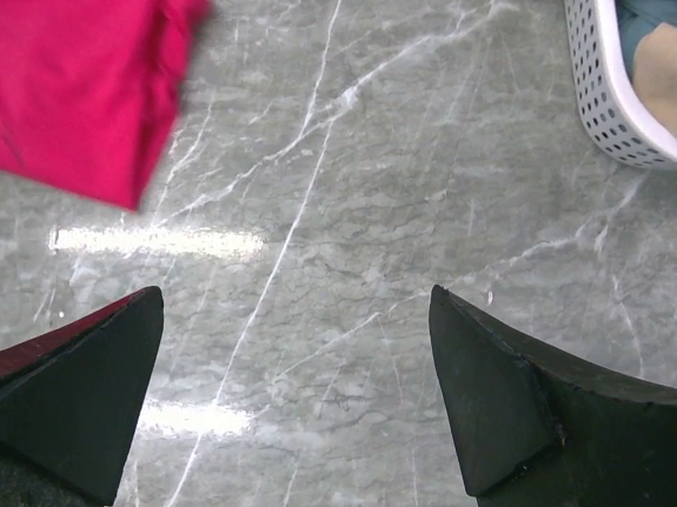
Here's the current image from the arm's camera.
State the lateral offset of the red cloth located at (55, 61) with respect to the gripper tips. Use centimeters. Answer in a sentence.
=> The lateral shift required before the jaws line up with the red cloth is 19.4 centimeters left.
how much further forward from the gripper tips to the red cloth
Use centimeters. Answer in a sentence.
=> Only counting the approach direction, the red cloth is forward of the fingertip plane by 25.5 centimeters.
